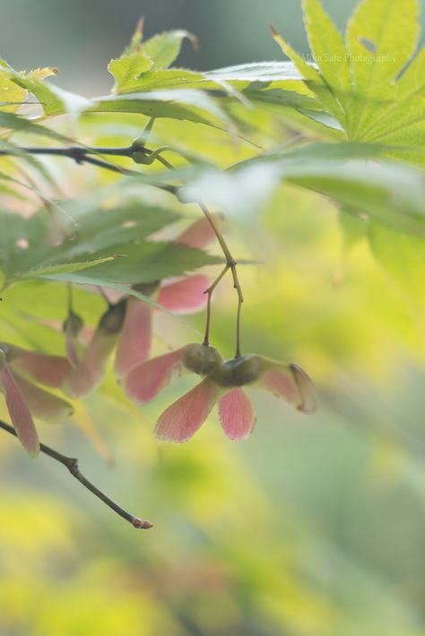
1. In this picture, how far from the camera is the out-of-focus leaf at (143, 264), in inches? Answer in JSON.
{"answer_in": 8.4}
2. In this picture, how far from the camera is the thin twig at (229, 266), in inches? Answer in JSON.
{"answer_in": 8.1}
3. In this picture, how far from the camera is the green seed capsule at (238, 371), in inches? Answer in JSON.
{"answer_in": 8.3}
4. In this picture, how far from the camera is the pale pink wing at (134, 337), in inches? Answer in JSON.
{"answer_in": 8.9}
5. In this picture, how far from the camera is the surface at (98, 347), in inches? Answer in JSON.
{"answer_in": 8.8}
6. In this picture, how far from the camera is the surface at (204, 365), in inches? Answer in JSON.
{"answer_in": 8.4}
